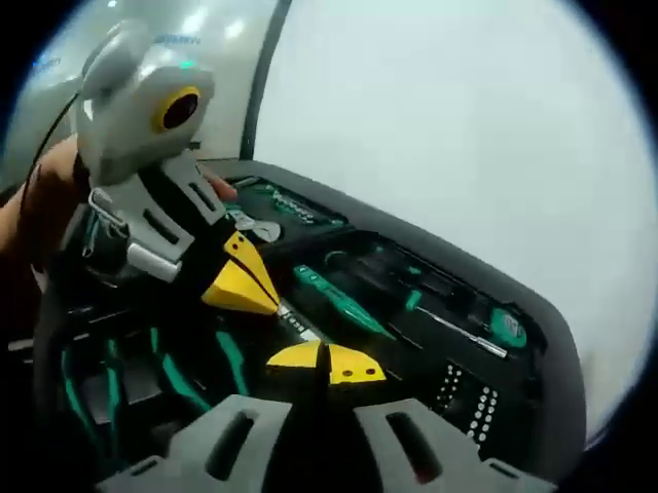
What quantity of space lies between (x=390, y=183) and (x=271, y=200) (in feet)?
1.03

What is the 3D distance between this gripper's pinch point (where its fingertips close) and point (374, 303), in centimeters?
5.2

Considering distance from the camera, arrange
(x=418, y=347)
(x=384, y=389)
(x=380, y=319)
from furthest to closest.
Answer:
(x=380, y=319) → (x=418, y=347) → (x=384, y=389)

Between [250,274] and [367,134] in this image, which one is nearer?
[250,274]

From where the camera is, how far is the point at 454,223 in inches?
16.66

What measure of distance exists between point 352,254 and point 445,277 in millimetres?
120

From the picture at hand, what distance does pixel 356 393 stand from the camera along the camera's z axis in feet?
0.21

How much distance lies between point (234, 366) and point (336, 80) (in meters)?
0.70

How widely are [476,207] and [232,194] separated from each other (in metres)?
0.45

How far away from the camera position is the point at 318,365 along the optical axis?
3.38 inches

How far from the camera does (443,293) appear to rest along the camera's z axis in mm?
204

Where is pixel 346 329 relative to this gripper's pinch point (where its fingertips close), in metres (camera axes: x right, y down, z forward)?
(0.003, 0.001, 0.013)

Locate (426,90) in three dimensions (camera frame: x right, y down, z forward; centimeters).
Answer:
(23.2, -36.2, 37.0)

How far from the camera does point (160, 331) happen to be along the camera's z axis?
9.8 cm

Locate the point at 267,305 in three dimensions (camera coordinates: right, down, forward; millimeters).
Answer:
(-36, 37, 128)

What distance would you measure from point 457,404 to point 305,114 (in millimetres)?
776

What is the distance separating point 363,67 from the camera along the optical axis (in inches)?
17.55

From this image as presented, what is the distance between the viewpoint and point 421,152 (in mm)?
434

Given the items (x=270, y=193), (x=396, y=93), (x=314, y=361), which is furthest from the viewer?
(x=396, y=93)

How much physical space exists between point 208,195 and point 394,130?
1.573ft

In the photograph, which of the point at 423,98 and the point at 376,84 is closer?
the point at 423,98

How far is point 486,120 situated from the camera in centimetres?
30.4

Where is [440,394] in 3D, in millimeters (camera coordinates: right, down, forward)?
(71, 92, 98)

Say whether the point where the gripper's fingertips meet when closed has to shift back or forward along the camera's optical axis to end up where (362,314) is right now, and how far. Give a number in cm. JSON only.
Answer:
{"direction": "forward", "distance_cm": 2.9}

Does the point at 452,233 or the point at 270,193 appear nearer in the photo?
the point at 270,193

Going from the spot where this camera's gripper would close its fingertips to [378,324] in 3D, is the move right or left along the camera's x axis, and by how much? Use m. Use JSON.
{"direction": "right", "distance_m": 0.027}

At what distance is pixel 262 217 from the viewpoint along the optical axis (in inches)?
10.48
